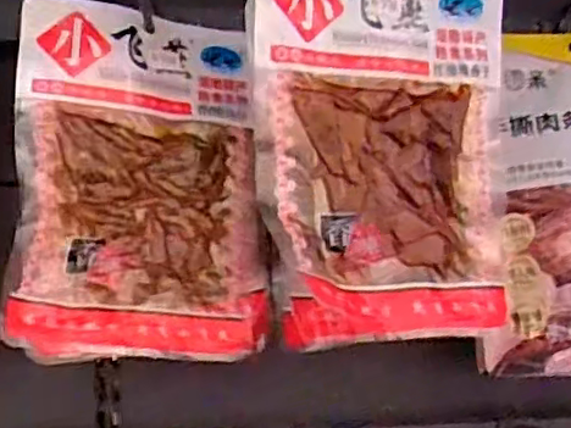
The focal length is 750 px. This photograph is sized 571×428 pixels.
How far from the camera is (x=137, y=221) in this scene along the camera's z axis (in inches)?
17.93

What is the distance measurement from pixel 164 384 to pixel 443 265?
22.8 cm

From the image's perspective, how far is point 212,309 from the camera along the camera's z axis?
464 mm

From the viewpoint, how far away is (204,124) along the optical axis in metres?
0.483

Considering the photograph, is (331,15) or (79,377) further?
(79,377)

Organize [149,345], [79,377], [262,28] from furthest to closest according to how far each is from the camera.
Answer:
1. [79,377]
2. [149,345]
3. [262,28]

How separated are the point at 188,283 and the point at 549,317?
229 millimetres

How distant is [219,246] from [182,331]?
5.6 cm

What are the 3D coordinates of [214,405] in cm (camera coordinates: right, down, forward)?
(-5.0, 13.5, 52.9)

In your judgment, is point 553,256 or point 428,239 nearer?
point 428,239

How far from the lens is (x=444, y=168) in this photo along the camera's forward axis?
424 millimetres

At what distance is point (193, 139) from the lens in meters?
0.478

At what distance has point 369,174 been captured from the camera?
41.4cm

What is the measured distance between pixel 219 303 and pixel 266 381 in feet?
0.306

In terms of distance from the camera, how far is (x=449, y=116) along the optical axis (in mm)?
430

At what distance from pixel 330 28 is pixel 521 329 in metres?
0.223

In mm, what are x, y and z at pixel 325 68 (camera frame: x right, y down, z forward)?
(22, -81, 414)

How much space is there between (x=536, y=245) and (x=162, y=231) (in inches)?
9.53

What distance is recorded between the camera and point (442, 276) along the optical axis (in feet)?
1.353

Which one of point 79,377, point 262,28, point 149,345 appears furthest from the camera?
point 79,377

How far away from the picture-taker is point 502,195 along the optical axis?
1.434 ft

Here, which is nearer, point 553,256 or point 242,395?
point 553,256

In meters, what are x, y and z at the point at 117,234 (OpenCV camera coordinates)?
(-0.100, 0.012, 0.452)
